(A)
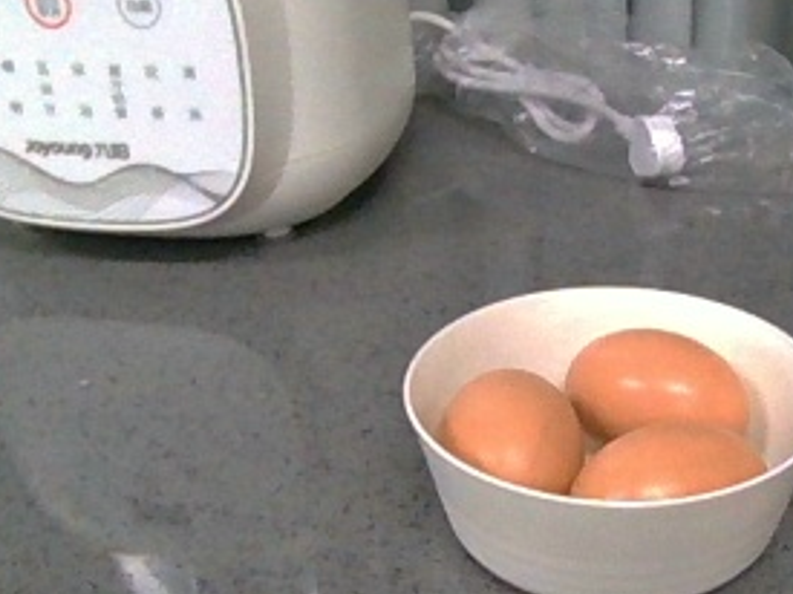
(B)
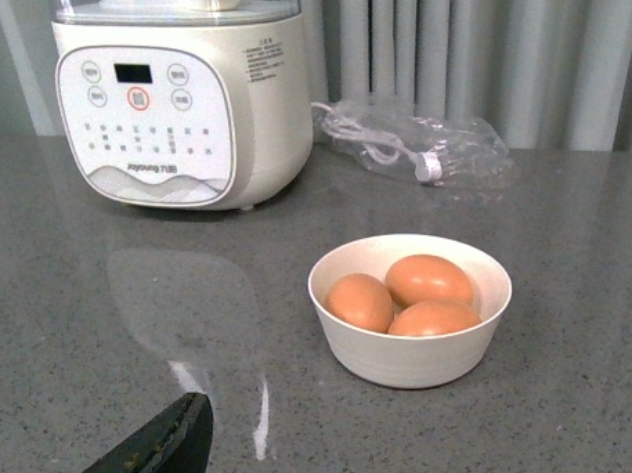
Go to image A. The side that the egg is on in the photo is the right.
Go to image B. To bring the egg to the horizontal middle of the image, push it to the left.
